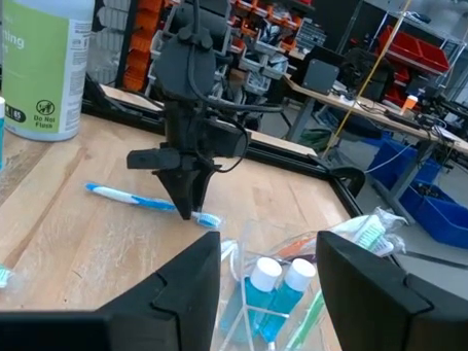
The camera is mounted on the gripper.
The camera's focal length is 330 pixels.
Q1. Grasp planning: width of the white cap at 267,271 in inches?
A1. around 0.8 inches

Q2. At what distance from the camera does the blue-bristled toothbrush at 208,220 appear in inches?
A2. around 18.4 inches

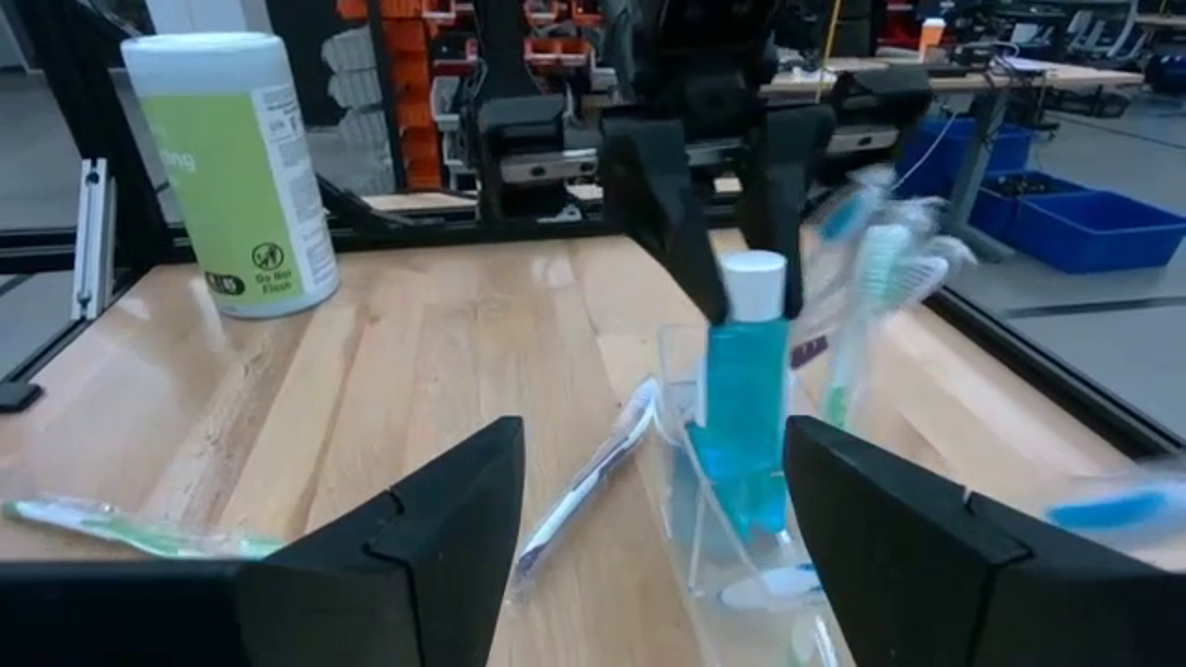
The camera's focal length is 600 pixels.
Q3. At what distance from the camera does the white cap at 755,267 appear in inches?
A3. around 8.1 inches

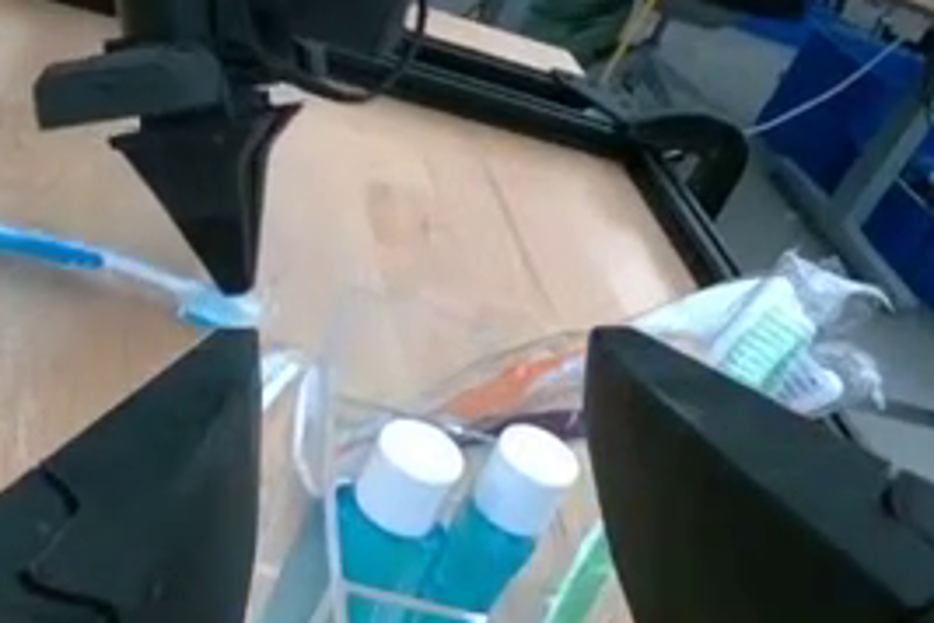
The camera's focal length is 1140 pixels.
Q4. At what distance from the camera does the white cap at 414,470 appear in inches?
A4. around 10.8 inches

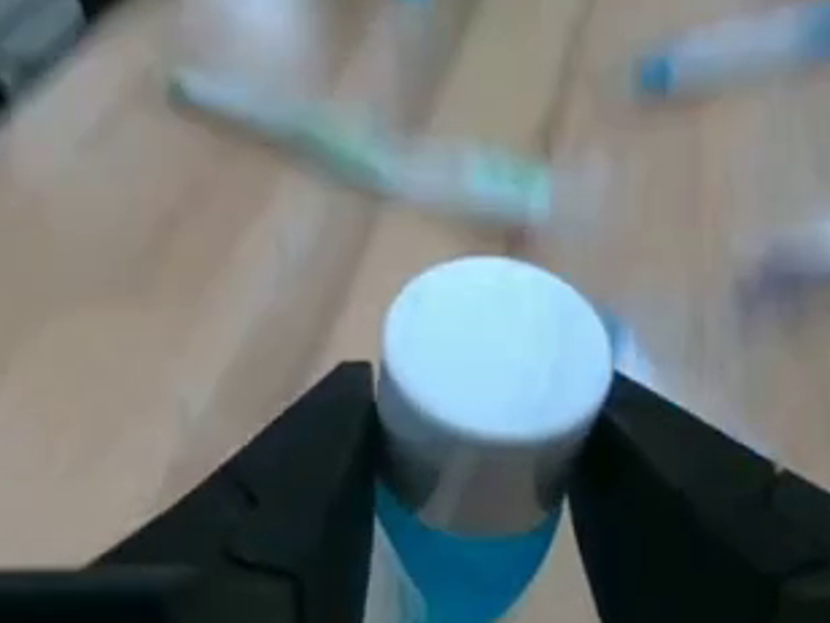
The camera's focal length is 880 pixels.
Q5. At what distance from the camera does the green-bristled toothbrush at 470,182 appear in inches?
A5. around 10.5 inches

